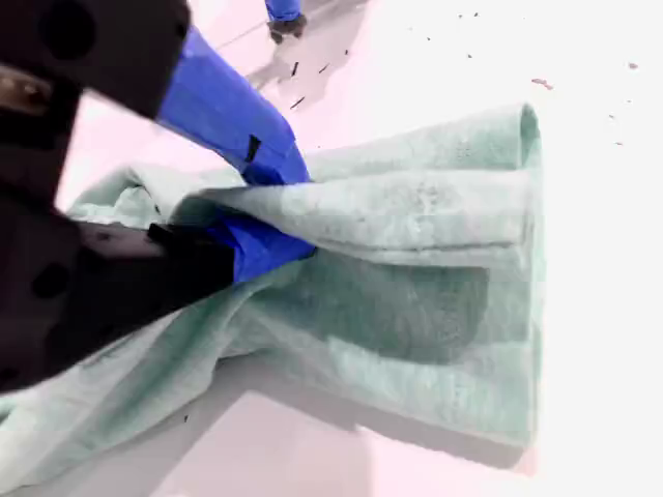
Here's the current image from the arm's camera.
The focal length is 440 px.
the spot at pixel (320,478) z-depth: 0.133 m.
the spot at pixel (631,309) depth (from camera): 0.128 m.
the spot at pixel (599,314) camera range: 0.130 m.
